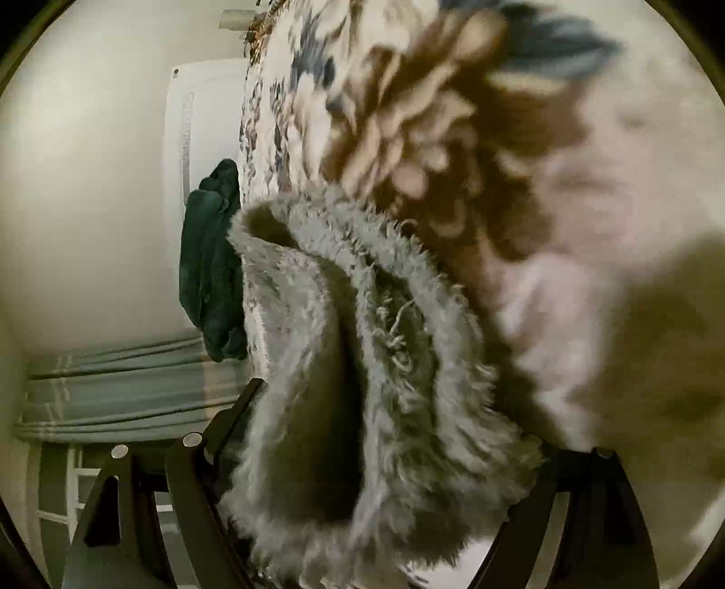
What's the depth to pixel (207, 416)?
158.6 cm
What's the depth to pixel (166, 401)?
157.9 cm
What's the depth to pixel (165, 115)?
98.7 cm
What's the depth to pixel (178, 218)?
134.3 cm
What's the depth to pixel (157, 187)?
120.8 cm
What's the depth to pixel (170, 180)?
120.7 cm
